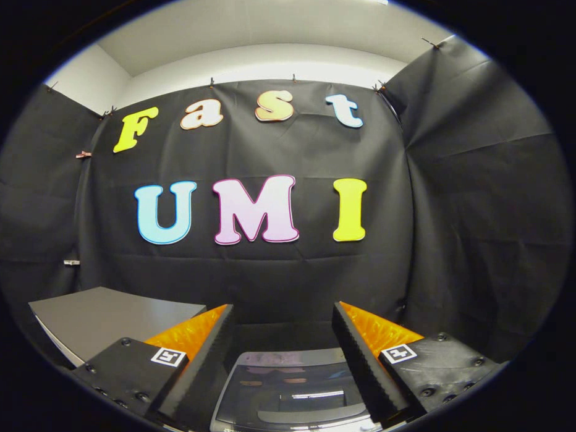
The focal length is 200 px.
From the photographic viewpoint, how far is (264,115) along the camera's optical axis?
88.7cm

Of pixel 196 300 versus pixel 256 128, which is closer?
pixel 196 300

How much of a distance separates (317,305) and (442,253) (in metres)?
0.62

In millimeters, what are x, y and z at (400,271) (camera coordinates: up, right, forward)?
(-296, 549, 840)

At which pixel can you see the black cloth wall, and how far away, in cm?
(267,274), 80.3 cm

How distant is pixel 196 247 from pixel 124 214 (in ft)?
1.50

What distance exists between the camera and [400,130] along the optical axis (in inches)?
36.44

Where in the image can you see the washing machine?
(292, 397)

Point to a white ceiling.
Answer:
(254,33)

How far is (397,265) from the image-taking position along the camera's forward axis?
2.761 ft

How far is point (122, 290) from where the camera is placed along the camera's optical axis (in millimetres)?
721

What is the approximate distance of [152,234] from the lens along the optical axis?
0.77 meters

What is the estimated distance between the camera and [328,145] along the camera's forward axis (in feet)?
2.92

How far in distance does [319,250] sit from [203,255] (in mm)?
492

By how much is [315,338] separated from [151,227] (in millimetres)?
967

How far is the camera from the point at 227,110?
0.87 m

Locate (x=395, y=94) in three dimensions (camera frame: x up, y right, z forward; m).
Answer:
(0.823, 0.627, 0.839)

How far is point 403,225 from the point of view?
0.86 metres
